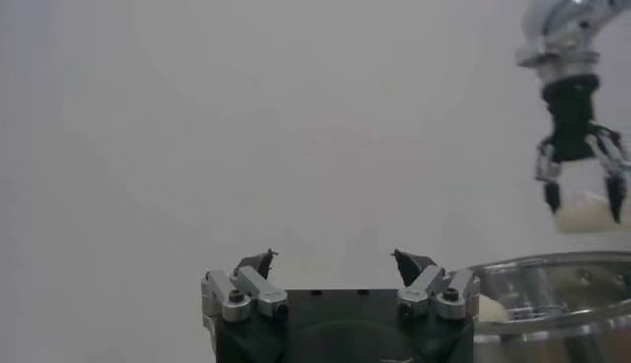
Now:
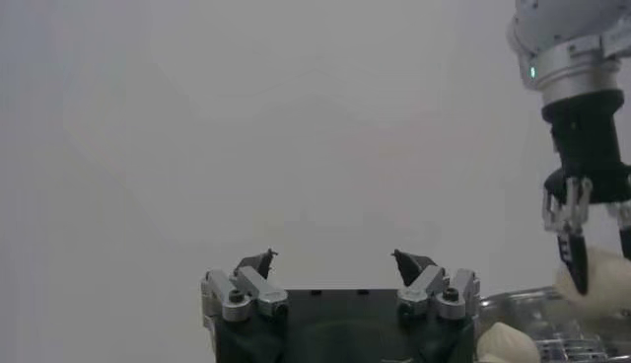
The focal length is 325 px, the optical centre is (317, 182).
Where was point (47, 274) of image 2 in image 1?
[13, 253]
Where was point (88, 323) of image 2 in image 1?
[59, 302]
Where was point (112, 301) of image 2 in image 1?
[85, 279]
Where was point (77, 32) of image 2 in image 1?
out of view
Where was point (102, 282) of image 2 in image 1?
[73, 260]
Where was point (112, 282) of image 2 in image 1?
[84, 260]
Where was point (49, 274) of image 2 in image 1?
[15, 253]
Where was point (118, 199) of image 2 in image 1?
[89, 175]
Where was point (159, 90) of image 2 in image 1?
[130, 60]
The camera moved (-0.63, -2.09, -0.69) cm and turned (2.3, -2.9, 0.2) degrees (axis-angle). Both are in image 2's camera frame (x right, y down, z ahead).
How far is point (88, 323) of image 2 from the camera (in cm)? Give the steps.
In image 1: (59, 302)
Lens distortion: small
With the camera's turn undone = (59, 302) rotated by (-2.3, 2.9, -0.2) degrees = (82, 313)
Disparity in y = 313 - 323 = -10 px
Pixels from centre = 313 - 182 = 131 px
Depth = (focal length * move down - pixels from centre * move ahead) / disparity = (325 * (-2.09) - 131 * (-0.69)) / (-10) = (-679.25 - (-90.39)) / (-10) = -588.86 / (-10) = 58.9 cm
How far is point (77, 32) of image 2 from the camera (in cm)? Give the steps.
In image 1: out of view, so can't triangulate
Estimated depth: about 59.7 cm
